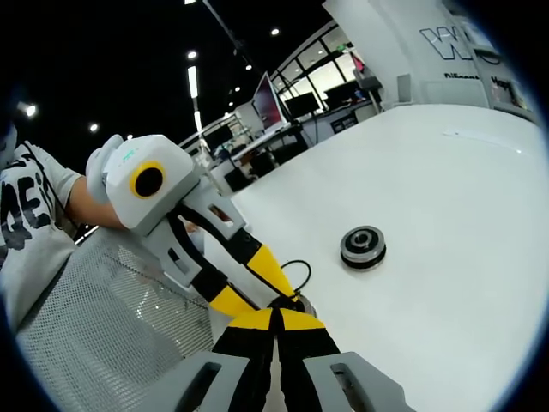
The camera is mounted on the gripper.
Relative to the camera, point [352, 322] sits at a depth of 110 mm.
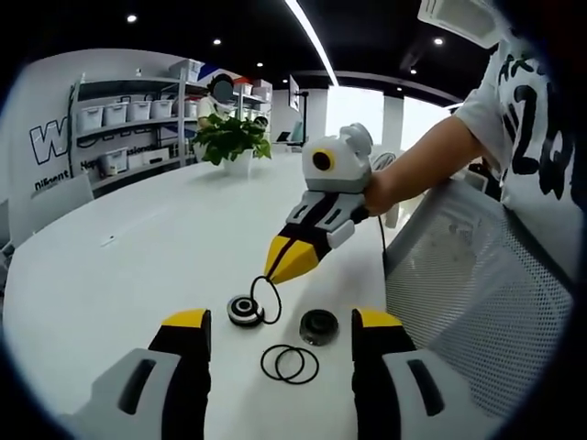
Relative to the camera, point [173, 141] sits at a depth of 2419 mm.
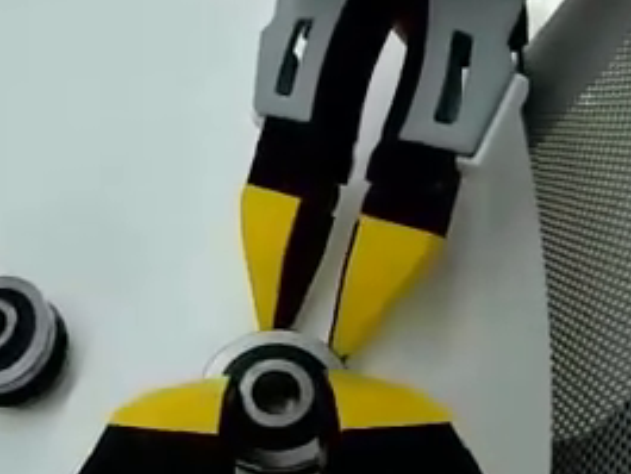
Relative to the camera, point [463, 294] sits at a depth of 172 mm.
